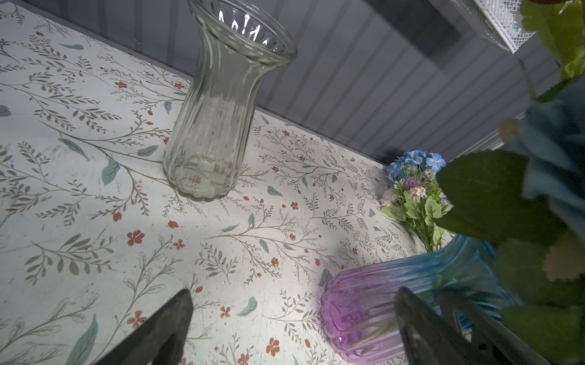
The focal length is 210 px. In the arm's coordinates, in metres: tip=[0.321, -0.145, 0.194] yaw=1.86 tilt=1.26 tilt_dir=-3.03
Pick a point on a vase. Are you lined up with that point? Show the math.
Vase: pixel (248, 46)
Going straight down, the gripper lands at: (206, 349)
Gap right in the image ≈ -0.055 m (measured in the arm's xy plane; from this camera angle, the point appears right of the landing spot)
Gap up in the image ≈ 0.146 m
Image right, in the arm's axes = (cos(yaw), sin(yaw)) = (cos(1.86), sin(1.86)) = (-0.285, 0.958)
Image up, in the arm's axes = (-sin(yaw), cos(yaw)) = (-0.958, -0.285)
Move = gap right × image right + gap up × image up = -0.055 × (-0.285, 0.958) + 0.146 × (-0.958, -0.285) = (-0.124, -0.094) m
New position = tip + move = (0.321, -0.145) + (-0.124, -0.094) = (0.197, -0.239) m
Distance to move = √((-0.124)² + (-0.094)²) = 0.156 m
Lined up (within 0.02 m)? 0.156 ≥ 0.02, so no
